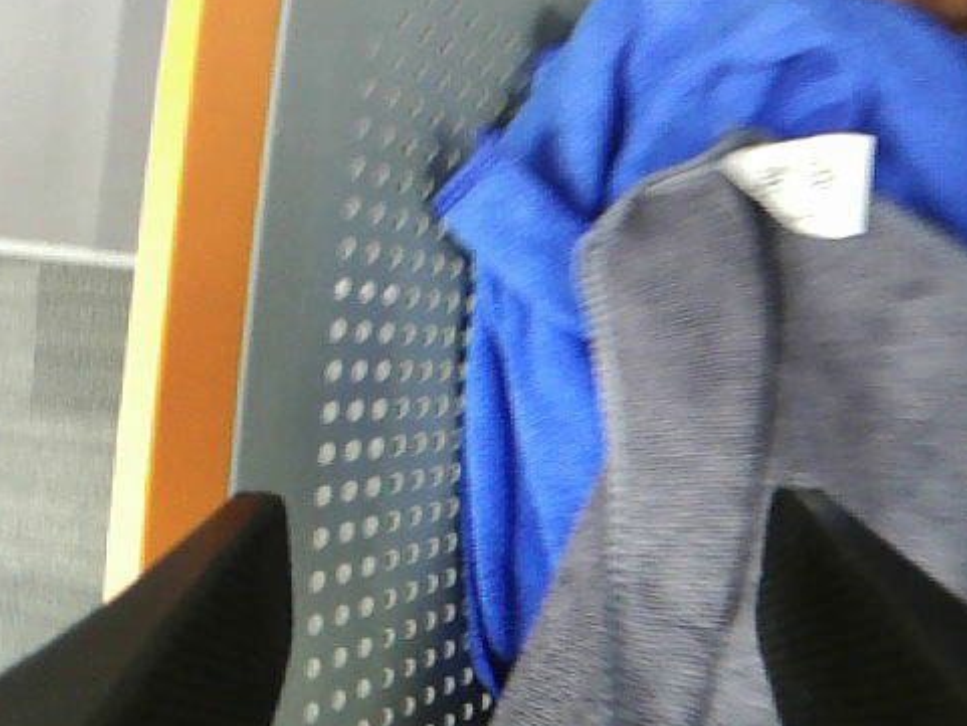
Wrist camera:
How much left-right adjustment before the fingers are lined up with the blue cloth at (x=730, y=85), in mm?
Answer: Probably 59 mm to the right.
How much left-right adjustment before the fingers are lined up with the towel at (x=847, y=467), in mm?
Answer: Probably 80 mm to the right.
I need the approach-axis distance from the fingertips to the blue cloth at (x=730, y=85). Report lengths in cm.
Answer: 16.9 cm more.
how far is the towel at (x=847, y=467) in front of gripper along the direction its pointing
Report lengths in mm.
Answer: That'd be 107 mm.
